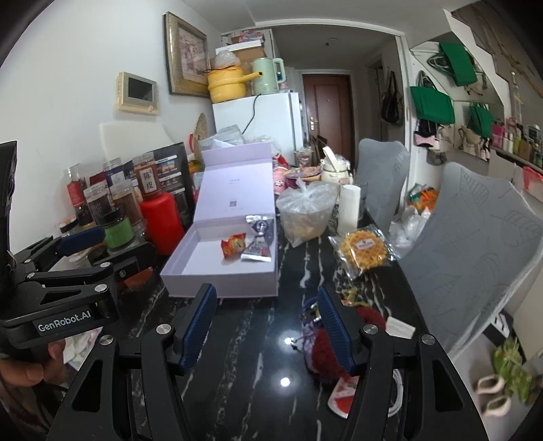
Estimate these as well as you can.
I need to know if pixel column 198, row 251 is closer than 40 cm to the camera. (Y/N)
N
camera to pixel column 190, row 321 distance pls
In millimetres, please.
82 mm
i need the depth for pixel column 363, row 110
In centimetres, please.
283.2 cm
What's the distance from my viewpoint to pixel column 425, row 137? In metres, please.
1.328 m
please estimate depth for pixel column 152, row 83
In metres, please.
0.596 m
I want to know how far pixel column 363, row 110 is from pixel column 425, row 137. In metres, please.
1.936 m
